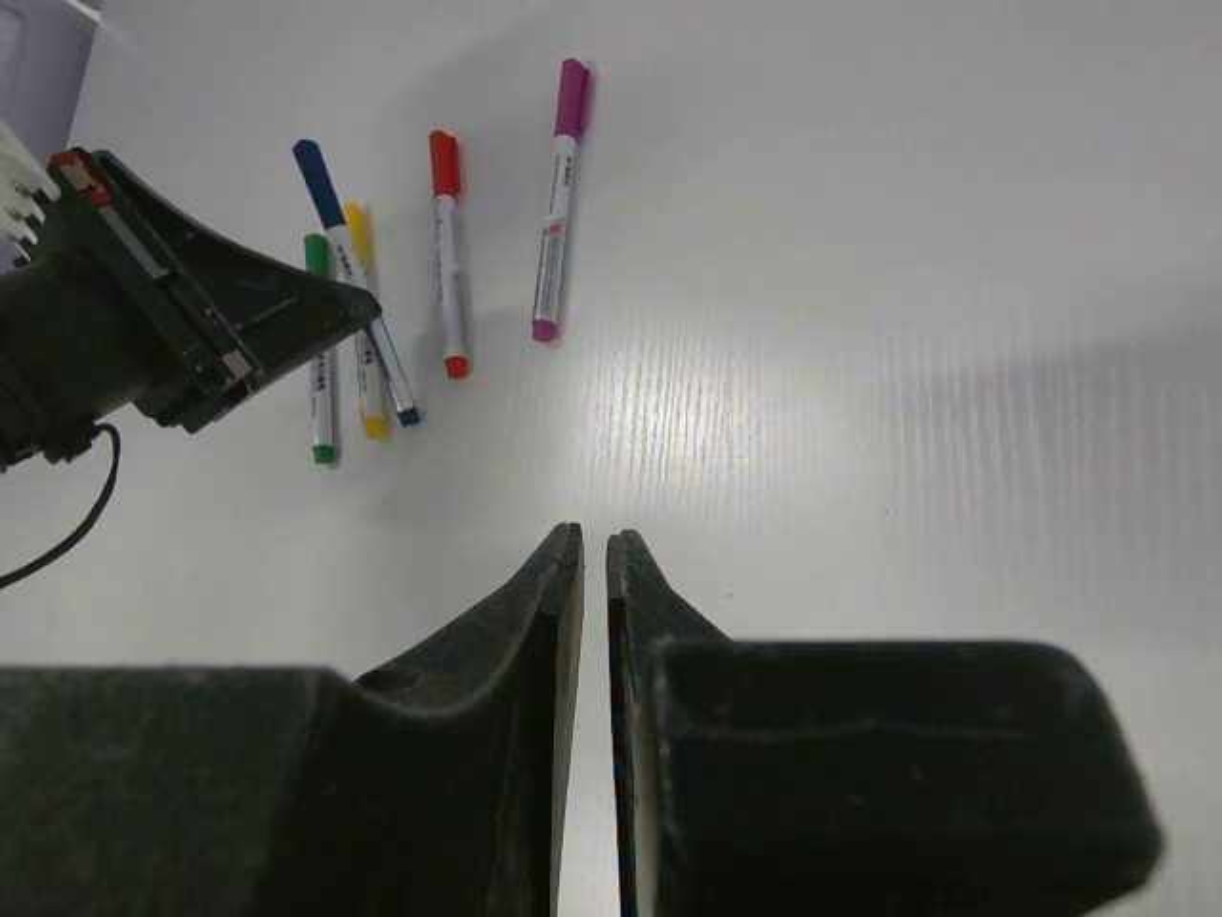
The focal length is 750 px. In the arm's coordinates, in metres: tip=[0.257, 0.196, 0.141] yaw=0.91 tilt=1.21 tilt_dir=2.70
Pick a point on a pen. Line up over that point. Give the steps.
Pen: pixel (575, 75)
Going straight down, the gripper lands at: (811, 589)
Offset right in the image ≈ -0.092 m
Offset up in the image ≈ 0.244 m
Image right, in the arm's axes = (cos(yaw), sin(yaw)) = (cos(0.91), sin(0.91)) = (0.614, 0.790)
Image up, in the arm's axes = (-sin(yaw), cos(yaw)) = (-0.790, 0.614)
Move = offset right * image right + offset up * image up = -0.092 * (0.614, 0.790) + 0.244 * (-0.790, 0.614) = (-0.249, 0.077) m
Target = tip + move = (0.257, 0.196) + (-0.249, 0.077) = (0.008, 0.273) m
Distance to move = sqrt((-0.249)^2 + 0.077^2) = 0.261 m
Lined up to begin with (within 0.02 m)? 0.261 >= 0.02, so no
